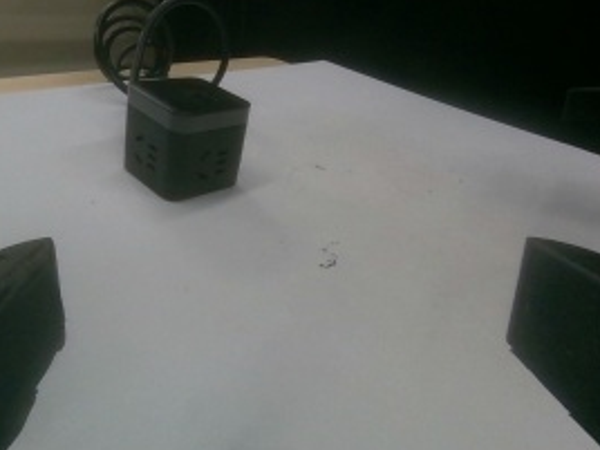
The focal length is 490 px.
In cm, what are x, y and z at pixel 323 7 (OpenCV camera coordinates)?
(4.1, -40.9, 92.7)

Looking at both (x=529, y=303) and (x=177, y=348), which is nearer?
(x=529, y=303)

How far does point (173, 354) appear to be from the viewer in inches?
7.54

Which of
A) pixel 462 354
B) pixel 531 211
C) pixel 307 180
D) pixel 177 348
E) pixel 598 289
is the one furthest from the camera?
pixel 531 211

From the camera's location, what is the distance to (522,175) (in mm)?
475

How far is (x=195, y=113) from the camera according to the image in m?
0.269

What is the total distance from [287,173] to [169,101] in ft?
0.387

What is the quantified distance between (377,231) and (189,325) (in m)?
0.154

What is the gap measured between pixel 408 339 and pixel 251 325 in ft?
0.248

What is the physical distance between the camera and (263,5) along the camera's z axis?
1040mm

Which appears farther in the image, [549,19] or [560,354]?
[549,19]

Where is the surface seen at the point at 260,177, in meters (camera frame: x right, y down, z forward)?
(-0.029, -0.033, 0.347)

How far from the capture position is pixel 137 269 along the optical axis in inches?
9.04

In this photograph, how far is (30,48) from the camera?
4.740 ft

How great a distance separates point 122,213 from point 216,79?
0.212m

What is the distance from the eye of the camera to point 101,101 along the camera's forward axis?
40.1 cm

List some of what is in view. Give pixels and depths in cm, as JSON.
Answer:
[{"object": "cube", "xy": [186, 135], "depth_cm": 27.0}]

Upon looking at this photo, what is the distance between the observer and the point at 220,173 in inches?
12.12
